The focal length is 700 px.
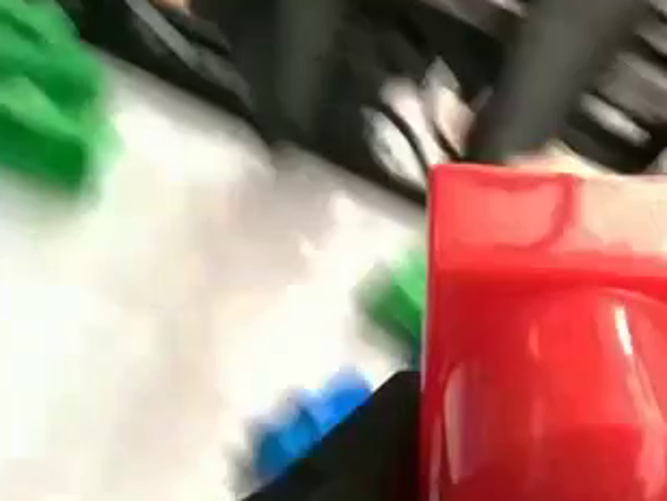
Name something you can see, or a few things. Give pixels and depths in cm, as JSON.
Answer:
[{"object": "red block", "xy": [579, 402], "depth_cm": 5.8}]

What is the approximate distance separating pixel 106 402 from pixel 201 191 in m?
0.15

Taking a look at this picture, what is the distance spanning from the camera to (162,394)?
32.3cm

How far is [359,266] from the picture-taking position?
435 mm

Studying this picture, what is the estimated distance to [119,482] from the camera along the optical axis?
288 millimetres

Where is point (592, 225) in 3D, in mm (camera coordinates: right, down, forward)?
(27, -3, 72)

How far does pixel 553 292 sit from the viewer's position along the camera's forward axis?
0.07 metres

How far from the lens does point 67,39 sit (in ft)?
1.37

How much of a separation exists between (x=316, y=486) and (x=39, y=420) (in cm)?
25.6

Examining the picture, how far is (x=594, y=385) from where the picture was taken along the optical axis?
59 mm

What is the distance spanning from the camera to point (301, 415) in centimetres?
30.4

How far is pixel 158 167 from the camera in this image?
0.43 meters

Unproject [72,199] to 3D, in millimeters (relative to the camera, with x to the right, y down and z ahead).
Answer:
(-129, -25, 384)

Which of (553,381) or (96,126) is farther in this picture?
(96,126)

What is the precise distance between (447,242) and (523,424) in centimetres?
2.1

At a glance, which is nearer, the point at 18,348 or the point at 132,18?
the point at 18,348

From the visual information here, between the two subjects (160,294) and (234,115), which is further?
(234,115)

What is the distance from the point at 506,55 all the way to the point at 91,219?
0.854 feet
